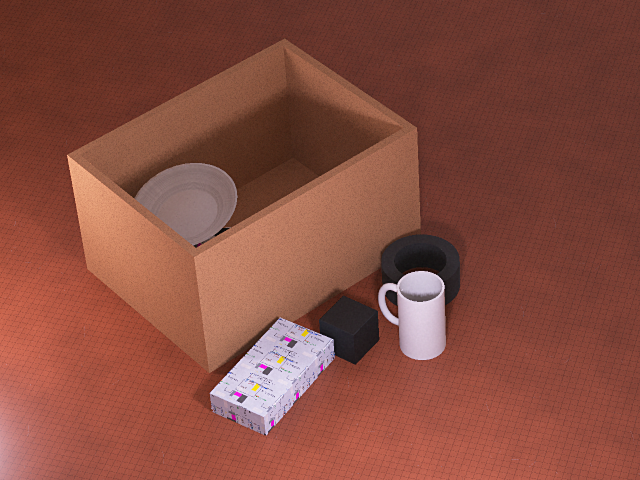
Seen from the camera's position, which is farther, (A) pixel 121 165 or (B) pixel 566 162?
(B) pixel 566 162

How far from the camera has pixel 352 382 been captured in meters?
2.935

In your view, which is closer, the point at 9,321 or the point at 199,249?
the point at 199,249

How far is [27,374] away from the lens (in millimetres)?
2985

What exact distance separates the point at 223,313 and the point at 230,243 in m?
0.117

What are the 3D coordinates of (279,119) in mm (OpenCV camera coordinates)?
(-62, -186, 3244)

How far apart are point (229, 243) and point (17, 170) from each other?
1.986ft

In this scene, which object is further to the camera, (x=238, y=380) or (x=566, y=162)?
(x=566, y=162)

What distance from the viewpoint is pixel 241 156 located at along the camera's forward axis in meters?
3.228

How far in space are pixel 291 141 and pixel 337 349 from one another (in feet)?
1.484

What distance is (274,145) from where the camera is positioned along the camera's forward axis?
3.266 meters

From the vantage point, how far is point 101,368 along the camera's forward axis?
117.53 inches

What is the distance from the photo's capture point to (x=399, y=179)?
9.950 ft

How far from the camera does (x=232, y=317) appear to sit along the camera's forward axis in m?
2.938

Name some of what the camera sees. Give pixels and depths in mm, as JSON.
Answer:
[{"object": "plate", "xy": [191, 199], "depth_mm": 3075}]

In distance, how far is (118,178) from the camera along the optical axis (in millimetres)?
3074

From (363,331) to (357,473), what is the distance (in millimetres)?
228

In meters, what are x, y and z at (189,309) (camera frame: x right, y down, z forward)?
(-0.181, 0.096, 2.915)
